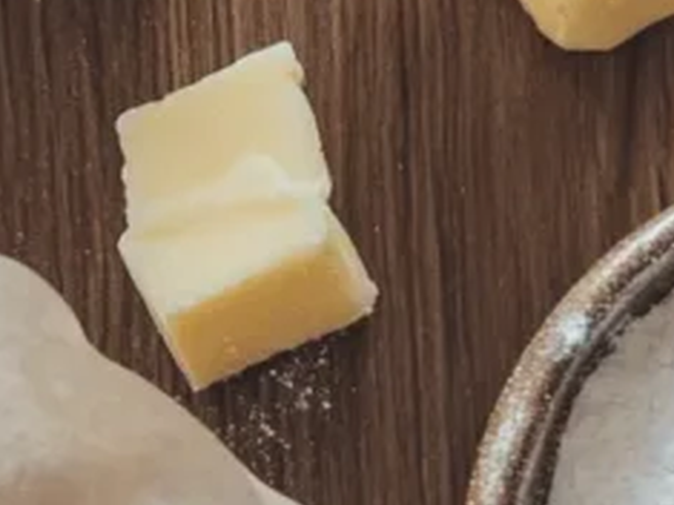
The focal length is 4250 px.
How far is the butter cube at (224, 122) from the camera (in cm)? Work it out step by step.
Opposite edges: (118, 144), (316, 118)
Physical size ≈ 2.3 cm
Size in pixels = √((316 - 118)² + (144 - 118)²) = 200 px
Depth = focal length · physical size / size in pixels = 4250 · 2.3 / 200 = 48.9 cm
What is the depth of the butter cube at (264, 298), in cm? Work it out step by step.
Opposite edges: (153, 322), (343, 226)
Physical size ≈ 2.5 cm
Size in pixels = √((343 - 153)² + (322 - 226)²) = 213 px
Depth = focal length · physical size / size in pixels = 4250 · 2.5 / 213 = 49.9 cm
